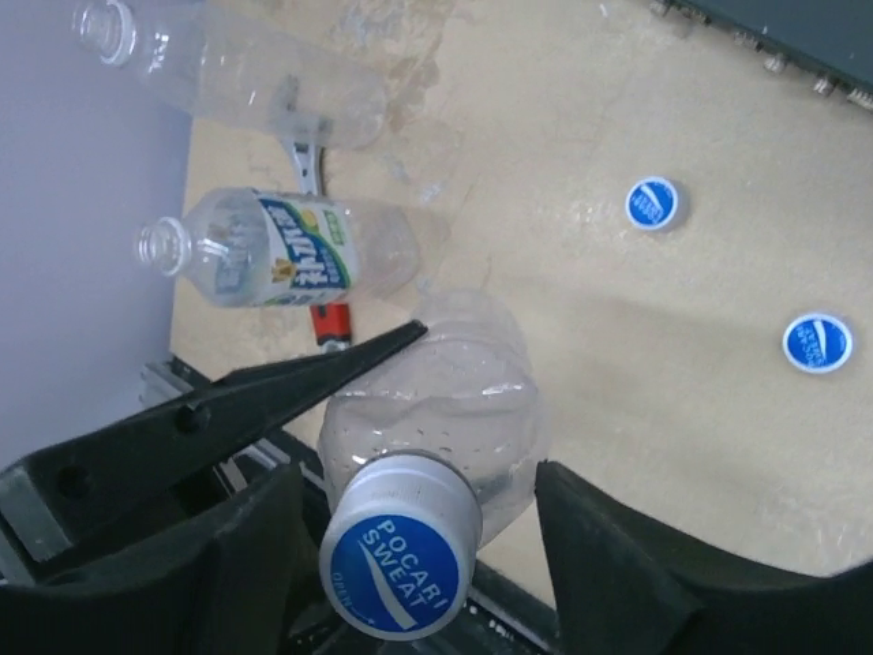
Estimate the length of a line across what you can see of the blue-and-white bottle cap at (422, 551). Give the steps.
Actual span ≈ 2.8 cm
Edges: (329, 525), (473, 566)
Span in the image = √((473 - 329)² + (566 - 525)²) = 150 px
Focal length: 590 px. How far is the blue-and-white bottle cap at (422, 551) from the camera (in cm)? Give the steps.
Depth = focal length · actual span / span in the image = 590 · 2.8 / 150 = 11.0 cm
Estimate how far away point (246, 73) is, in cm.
35.7
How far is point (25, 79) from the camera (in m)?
0.517
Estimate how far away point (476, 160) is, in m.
0.410
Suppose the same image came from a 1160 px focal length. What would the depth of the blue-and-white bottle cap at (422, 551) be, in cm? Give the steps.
Depth = focal length · actual span / span in the image = 1160 · 2.8 / 150 = 21.7 cm
